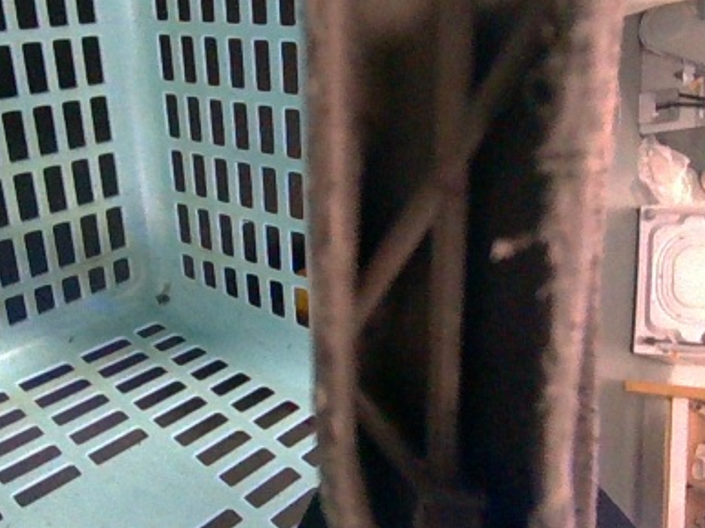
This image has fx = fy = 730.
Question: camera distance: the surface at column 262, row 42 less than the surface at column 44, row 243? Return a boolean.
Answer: True

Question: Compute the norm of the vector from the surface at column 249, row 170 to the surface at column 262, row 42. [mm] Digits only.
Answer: 56

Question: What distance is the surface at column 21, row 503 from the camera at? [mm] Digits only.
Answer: 268

